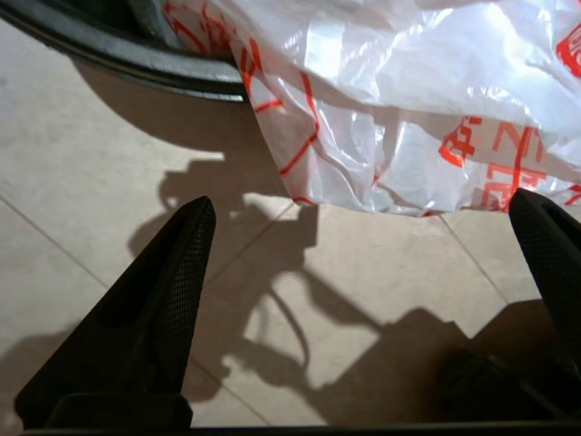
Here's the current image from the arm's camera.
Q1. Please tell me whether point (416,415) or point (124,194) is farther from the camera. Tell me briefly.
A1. Of point (416,415) and point (124,194), the one with the larger depth is point (416,415).

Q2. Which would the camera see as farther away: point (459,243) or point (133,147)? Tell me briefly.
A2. Of point (459,243) and point (133,147), the one with the larger depth is point (459,243).

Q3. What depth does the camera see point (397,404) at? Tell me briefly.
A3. Along the camera's viewing axis, point (397,404) is 47cm out.

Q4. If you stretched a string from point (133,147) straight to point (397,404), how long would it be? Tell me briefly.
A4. Measured in 3D, the distance from point (133,147) to point (397,404) is 42cm.

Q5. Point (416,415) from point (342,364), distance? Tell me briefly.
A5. The straight-line distance between point (416,415) and point (342,364) is 13cm.

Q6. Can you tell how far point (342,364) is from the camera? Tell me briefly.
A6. From the lens, point (342,364) is about 45cm away.

